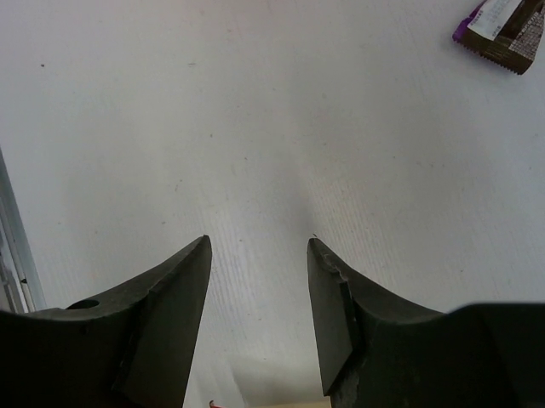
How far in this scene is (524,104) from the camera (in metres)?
0.270

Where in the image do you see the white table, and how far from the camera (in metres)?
(255, 127), 0.292 metres

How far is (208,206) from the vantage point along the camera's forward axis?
11.65 inches

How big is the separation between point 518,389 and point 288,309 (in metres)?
0.268

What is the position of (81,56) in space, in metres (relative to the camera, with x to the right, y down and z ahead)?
(-0.180, -0.143, 0.309)

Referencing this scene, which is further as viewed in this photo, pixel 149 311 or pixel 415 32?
pixel 415 32

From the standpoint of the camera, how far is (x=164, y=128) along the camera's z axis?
30.0 cm

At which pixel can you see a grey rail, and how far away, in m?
[12, 255], 0.318 m

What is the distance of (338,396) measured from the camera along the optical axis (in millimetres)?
87

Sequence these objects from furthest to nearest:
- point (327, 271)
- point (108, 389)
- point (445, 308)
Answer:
point (445, 308)
point (327, 271)
point (108, 389)

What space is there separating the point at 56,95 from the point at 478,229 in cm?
39.6

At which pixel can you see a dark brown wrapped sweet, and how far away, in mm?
[502,24], 244 mm

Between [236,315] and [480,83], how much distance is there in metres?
0.285

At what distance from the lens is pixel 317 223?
286 mm

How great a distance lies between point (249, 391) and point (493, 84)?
1.093ft

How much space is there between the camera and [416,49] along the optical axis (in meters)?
0.279

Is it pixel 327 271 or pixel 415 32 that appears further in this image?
pixel 415 32

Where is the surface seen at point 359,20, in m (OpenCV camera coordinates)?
(0.075, -0.162, 0.284)

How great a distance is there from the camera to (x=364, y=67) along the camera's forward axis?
0.283m

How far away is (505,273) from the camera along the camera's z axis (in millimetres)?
270
